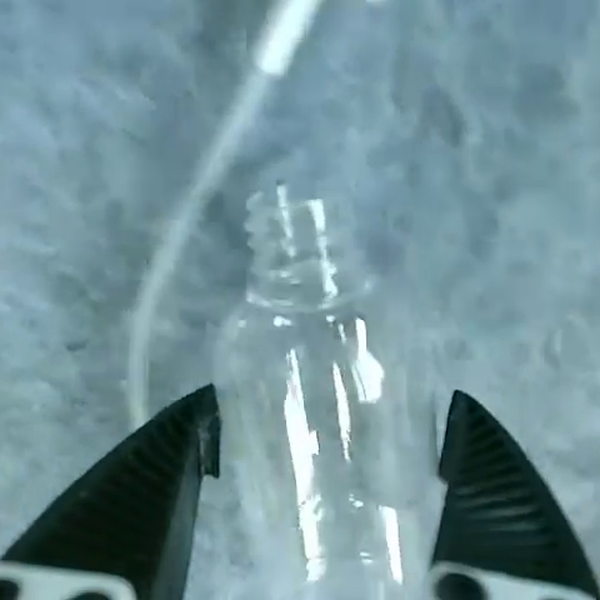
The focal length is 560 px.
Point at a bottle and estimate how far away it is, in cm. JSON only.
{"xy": [329, 456], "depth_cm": 13.5}
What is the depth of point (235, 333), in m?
0.13
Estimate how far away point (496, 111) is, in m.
0.11
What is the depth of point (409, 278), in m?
0.12
